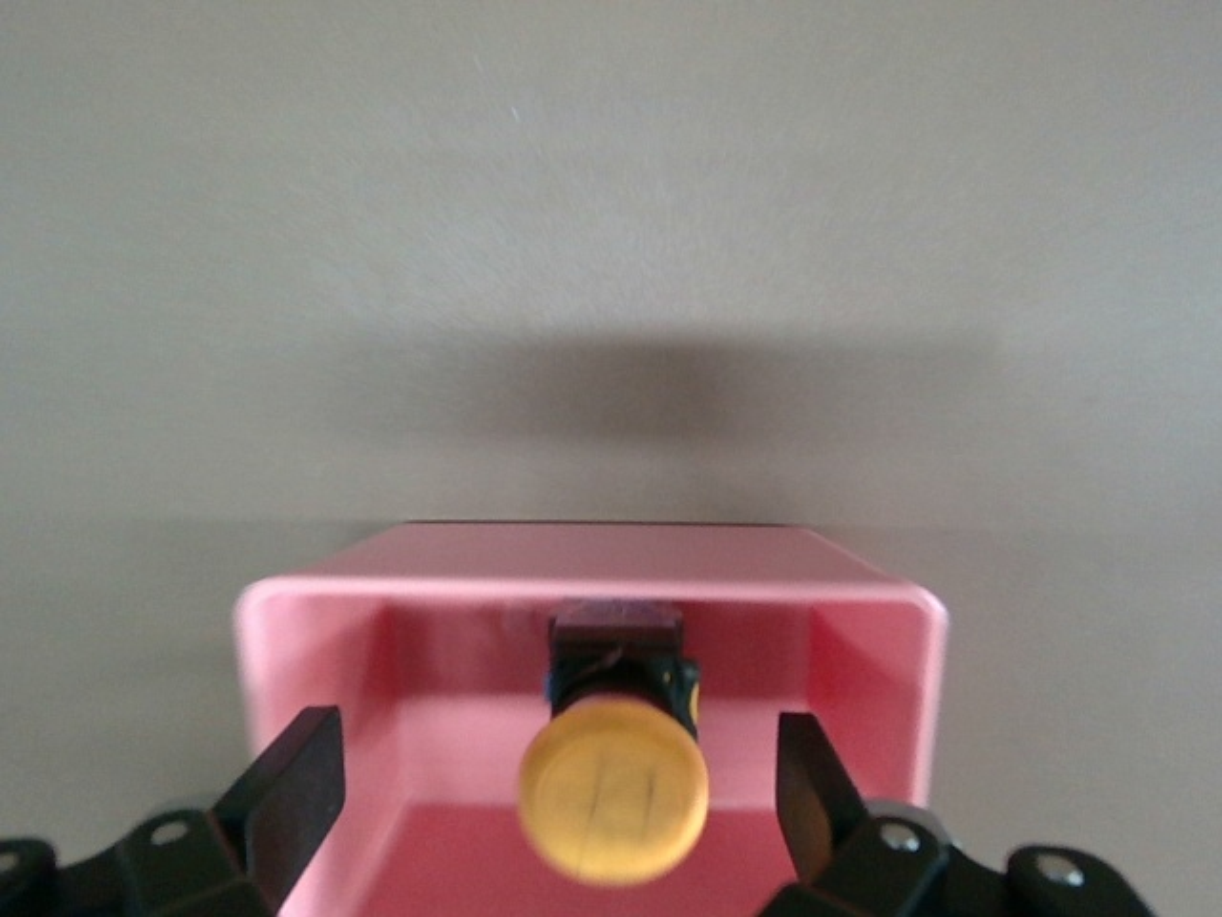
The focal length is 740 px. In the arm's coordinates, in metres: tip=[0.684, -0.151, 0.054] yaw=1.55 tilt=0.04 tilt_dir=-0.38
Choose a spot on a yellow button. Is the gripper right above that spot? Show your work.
Yellow button: pixel (613, 782)
Going straight down, the gripper lands at: (567, 730)
Offset right in the image ≈ 0.010 m
Offset up in the image ≈ 0.002 m
Image right, in the arm's axes = (cos(yaw), sin(yaw)) = (cos(1.55), sin(1.55)) = (0.021, 1.000)
Image up, in the arm's axes = (-sin(yaw), cos(yaw)) = (-1.000, 0.021)
Move = offset right × image right + offset up × image up = 0.010 × (0.021, 1.000) + 0.002 × (-1.000, 0.021) = (-0.002, 0.010) m
Target = tip + move = (0.684, -0.151) + (-0.002, 0.010) = (0.682, -0.141) m
Distance to move = √((-0.002)² + 0.010²) = 0.010 m
Lined up (within 0.02 m)? 0.010 < 0.02, so yes
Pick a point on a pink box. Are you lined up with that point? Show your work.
Pink box: pixel (413, 629)
Going straight down, the gripper lands at: (567, 730)
Offset right in the image ≈ -0.051 m
Offset up in the image ≈ 0.001 m
Image right, in the arm's axes = (cos(yaw), sin(yaw)) = (cos(1.55), sin(1.55)) = (0.021, 1.000)
Image up, in the arm's axes = (-sin(yaw), cos(yaw)) = (-1.000, 0.021)
Move = offset right × image right + offset up × image up = -0.051 × (0.021, 1.000) + 0.001 × (-1.000, 0.021) = (-0.002, -0.051) m
Target = tip + move = (0.684, -0.151) + (-0.002, -0.051) = (0.682, -0.202) m
Distance to move = √((-0.002)² + (-0.051)²) = 0.051 m
Lined up (within 0.02 m)? 0.051 ≥ 0.02, so no
